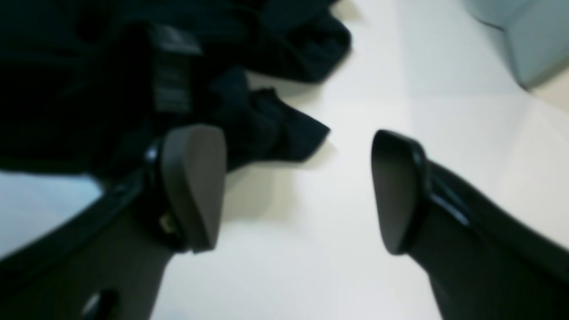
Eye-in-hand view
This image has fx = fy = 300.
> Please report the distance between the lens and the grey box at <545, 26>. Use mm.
Maybe 353 mm.
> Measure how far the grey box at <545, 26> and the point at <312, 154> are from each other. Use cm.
Estimated: 35.2 cm.
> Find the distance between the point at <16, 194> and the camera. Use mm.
192 mm, roughly.
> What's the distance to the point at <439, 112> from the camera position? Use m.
Its depth is about 0.321 m.
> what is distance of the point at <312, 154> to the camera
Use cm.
Estimated at 25.4 cm.
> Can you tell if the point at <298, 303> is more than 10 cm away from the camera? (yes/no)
yes
